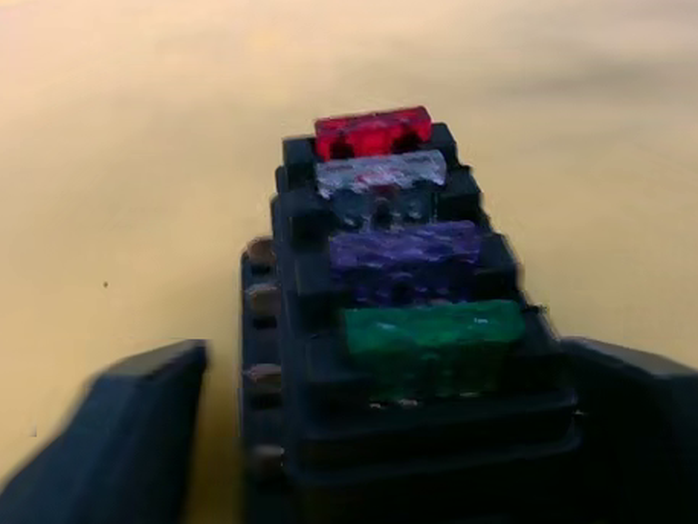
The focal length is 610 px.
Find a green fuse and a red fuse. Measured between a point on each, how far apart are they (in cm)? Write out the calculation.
Green fuse: at (433, 352), depth: about 7.0 cm
Red fuse: at (385, 132), depth: about 10.8 cm
Offset in the image plane: about 3.7 cm
Depth offset = 10.8 - 7.0 = 3.8 cm
Distance = sqrt(offset in the image plane^2 + depth offset^2) = sqrt(3.7^2 + 3.8^2) = 5.3 cm
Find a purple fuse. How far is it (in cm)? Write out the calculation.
Pixel: (426, 262)
Edges: (332, 270), (478, 259)
Apparent span = sqrt((478 - 332)^2 + (270 - 259)^2) = 146 px
True span: about 1.9 cm
Depth = focal length * true span / apparent span = 610 * 1.9 / 146 = 7.9 cm
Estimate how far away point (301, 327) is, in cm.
8.1
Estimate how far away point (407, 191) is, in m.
0.095
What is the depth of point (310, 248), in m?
0.093
